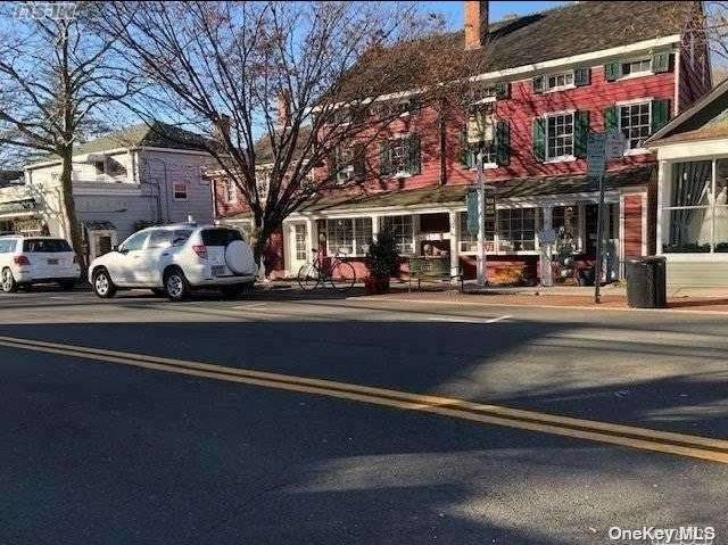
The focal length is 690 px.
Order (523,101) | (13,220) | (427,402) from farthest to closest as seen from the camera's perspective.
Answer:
1. (13,220)
2. (523,101)
3. (427,402)

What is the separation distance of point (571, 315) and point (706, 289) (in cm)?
506

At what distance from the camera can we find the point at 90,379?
734 cm

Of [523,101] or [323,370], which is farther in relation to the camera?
[523,101]

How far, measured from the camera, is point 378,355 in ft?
26.8

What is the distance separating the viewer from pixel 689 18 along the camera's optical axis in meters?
16.9

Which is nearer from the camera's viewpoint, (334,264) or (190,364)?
(190,364)

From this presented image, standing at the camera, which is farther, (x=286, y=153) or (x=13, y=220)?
(x=13, y=220)

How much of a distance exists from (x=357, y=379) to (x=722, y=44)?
644 inches

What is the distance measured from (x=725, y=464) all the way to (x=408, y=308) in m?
9.32

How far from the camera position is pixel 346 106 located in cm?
1859

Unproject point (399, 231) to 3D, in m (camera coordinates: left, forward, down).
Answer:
(-1.23, 23.62, -1.40)

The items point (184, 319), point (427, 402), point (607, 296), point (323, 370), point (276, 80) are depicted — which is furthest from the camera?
point (276, 80)

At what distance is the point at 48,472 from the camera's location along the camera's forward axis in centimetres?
457

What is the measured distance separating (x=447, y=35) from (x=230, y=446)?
670 inches

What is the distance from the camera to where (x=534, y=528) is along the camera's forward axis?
11.5 ft

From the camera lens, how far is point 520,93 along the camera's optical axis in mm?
21062

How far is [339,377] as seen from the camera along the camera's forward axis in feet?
23.2

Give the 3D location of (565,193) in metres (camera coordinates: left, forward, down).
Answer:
(-5.39, 18.41, -2.10)

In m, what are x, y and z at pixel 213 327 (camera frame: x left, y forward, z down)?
(2.44, 11.16, 0.88)

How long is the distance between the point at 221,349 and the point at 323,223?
55.1 feet

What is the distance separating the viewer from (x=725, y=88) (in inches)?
603

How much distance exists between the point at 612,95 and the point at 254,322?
516 inches
